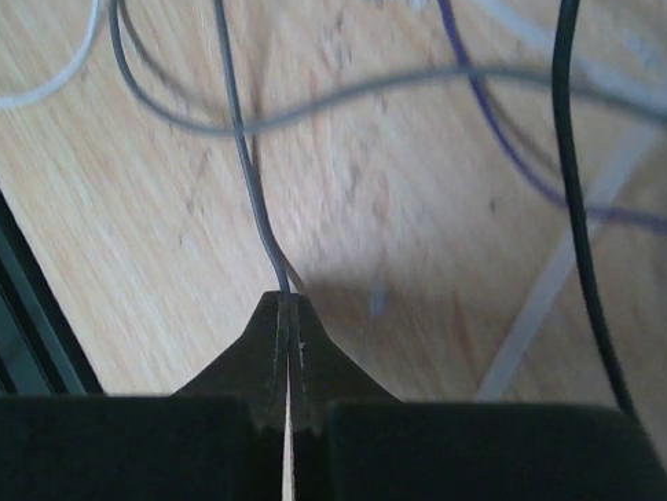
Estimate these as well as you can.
| the spot at pixel (x=239, y=288) depth (from camera) | 0.163 m. |
| the spot at pixel (x=660, y=88) camera range | 0.112 m. |
| depth to the spot at pixel (x=231, y=152) | 0.158 m. |
| spatial distance the spot at pixel (x=446, y=245) to the spot at pixel (x=239, y=288) | 0.064 m. |
| the spot at pixel (x=592, y=214) camera distance | 0.120 m. |
| camera depth of the spot at pixel (x=446, y=245) | 0.135 m. |
| the spot at pixel (x=354, y=308) camera depth | 0.148 m. |
| spatial distance the spot at pixel (x=157, y=110) to the spot at pixel (x=231, y=152) | 0.032 m. |
